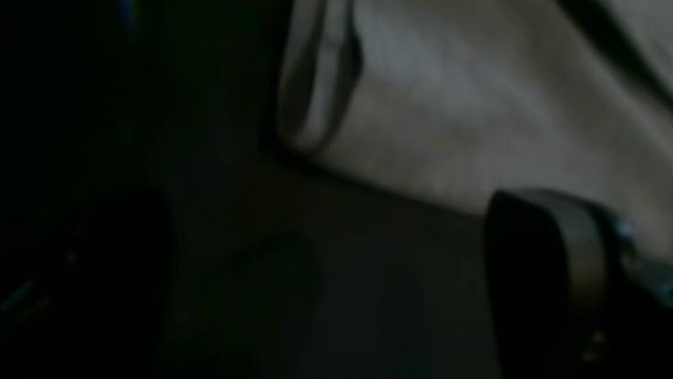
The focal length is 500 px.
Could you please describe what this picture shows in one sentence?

A dim, blurry close-up shows a folded piece of greyish cloth lying on a dark surface, with dark gripper fingers at the lower left and lower right.

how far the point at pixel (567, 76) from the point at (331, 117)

110 millimetres.

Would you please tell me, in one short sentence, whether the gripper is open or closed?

The gripper is open.

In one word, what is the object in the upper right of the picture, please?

Cloth

